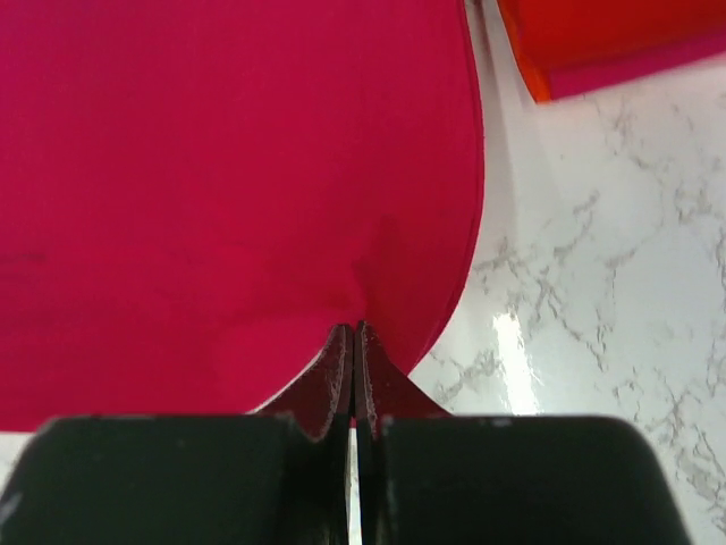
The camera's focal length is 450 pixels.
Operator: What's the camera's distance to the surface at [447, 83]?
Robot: The surface at [447, 83] sits 19 cm from the camera.
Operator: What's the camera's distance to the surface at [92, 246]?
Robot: The surface at [92, 246] sits 24 cm from the camera.
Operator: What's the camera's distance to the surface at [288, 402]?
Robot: The surface at [288, 402] sits 8 cm from the camera.
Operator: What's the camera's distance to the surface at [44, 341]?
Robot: The surface at [44, 341] sits 25 cm from the camera.
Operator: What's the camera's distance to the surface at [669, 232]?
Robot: The surface at [669, 232] sits 23 cm from the camera.
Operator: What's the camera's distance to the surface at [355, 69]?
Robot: The surface at [355, 69] sits 20 cm from the camera.
